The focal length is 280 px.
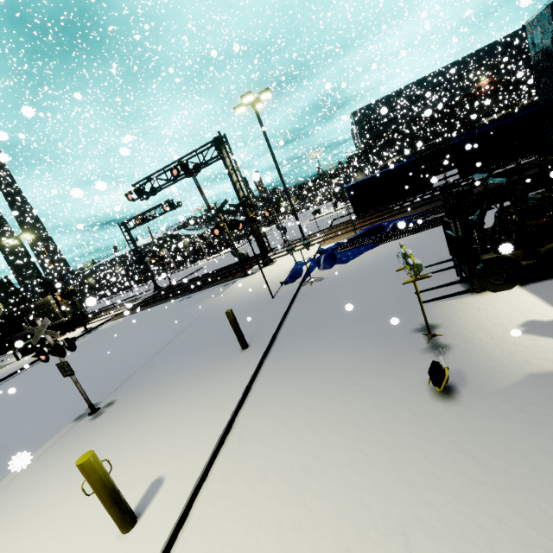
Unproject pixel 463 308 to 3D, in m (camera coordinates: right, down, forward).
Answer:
(3.81, 0.64, 5.62)

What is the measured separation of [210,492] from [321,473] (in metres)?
1.60

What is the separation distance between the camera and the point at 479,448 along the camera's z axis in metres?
3.01

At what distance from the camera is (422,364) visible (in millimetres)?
4559

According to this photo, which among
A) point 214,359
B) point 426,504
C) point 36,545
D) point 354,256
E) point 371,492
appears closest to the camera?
point 426,504

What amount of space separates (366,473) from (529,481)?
1.50m

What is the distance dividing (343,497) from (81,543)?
3541 mm

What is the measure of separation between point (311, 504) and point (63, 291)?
89.0 feet

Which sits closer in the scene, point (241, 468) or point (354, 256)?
point (241, 468)

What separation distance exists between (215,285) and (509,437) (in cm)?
1994

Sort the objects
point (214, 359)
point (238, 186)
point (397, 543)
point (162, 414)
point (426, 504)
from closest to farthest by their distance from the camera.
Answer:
point (397, 543)
point (426, 504)
point (162, 414)
point (214, 359)
point (238, 186)

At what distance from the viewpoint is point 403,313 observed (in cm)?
636

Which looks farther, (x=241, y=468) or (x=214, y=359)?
(x=214, y=359)

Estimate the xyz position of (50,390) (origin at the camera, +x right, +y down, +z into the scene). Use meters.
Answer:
(-9.83, 4.94, 12.02)

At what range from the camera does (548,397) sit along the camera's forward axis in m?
3.23

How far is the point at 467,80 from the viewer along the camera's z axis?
45.8 m

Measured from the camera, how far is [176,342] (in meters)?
10.5

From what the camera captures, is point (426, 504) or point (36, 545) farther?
point (36, 545)

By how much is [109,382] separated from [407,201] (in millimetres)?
21874

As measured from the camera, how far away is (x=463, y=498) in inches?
104

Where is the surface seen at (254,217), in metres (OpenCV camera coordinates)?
(-1.43, -3.85, 18.00)

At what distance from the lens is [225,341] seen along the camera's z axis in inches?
337

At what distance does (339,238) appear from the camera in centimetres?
1898
